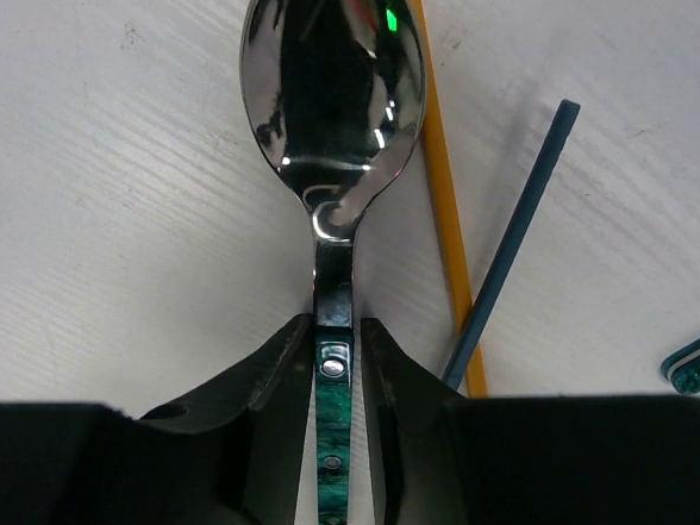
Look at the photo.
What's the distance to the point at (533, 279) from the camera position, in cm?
13.8 cm
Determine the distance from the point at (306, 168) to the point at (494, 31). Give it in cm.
5.4 cm
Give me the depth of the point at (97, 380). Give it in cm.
16.0 cm
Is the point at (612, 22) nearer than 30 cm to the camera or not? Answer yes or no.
Yes
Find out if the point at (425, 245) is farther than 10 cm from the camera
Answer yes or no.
Yes
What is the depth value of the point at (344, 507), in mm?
165 mm
